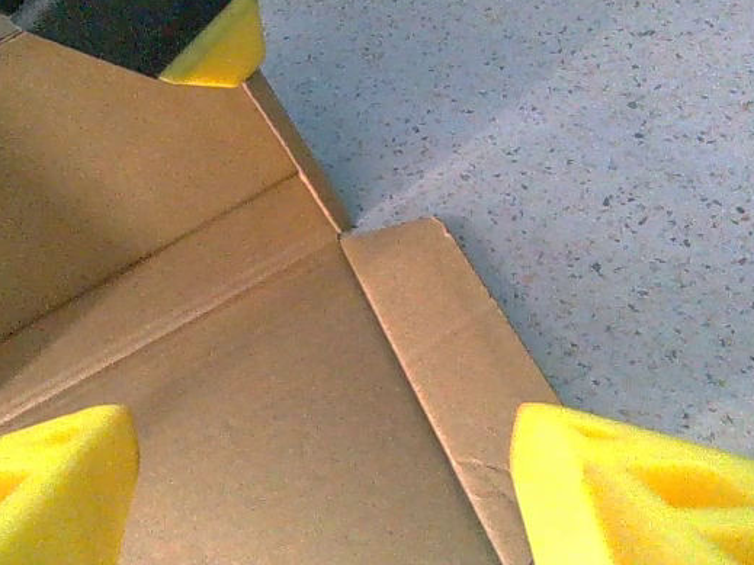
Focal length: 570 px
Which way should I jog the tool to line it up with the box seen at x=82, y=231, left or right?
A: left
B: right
A
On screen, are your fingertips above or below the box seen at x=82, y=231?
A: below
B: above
A
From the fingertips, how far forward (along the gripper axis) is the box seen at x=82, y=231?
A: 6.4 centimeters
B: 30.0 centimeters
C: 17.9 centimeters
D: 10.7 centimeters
C
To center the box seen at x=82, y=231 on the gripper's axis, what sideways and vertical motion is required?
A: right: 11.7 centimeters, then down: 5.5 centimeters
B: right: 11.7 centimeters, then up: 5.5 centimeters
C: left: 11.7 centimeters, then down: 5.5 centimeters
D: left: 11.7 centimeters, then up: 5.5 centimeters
C
